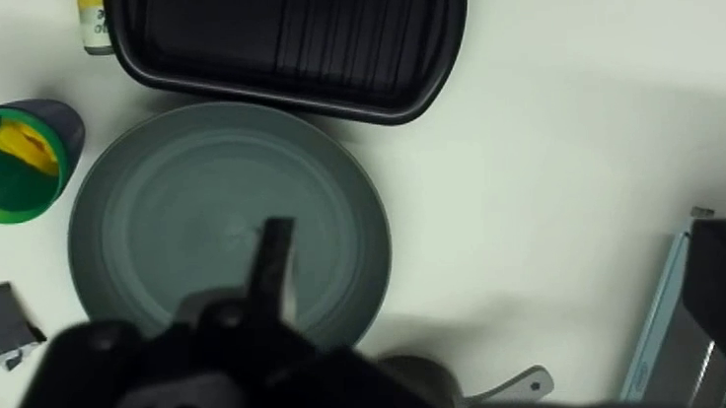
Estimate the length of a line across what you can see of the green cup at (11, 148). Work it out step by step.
True size ≈ 8.3 cm
Edge pixels: (4, 103), (23, 222)
Apparent size = √((23 − 4)² + (222 − 103)²) = 121 px
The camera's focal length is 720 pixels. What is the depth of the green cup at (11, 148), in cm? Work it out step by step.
Depth = focal length × true size / apparent size = 720 × 8.3 / 121 = 49.4 cm
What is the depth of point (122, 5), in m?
0.520
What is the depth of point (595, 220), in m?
0.618
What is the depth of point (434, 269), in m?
0.626
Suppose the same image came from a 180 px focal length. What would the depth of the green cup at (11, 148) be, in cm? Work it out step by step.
Depth = focal length × true size / apparent size = 180 × 8.3 / 121 = 12.3 cm
